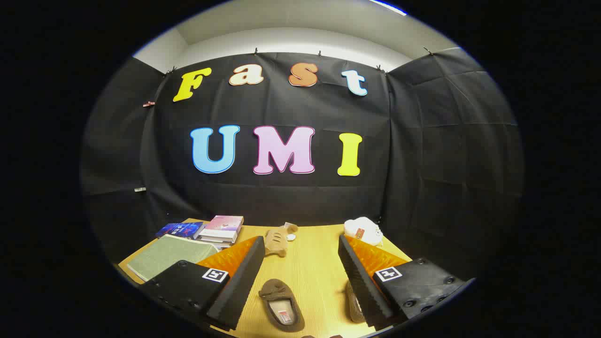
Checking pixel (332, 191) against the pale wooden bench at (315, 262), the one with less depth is the pale wooden bench at (315, 262).
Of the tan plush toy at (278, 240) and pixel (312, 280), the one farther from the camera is the tan plush toy at (278, 240).
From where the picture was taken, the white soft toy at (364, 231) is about 53 cm away.
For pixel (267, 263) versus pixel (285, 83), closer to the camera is pixel (267, 263).
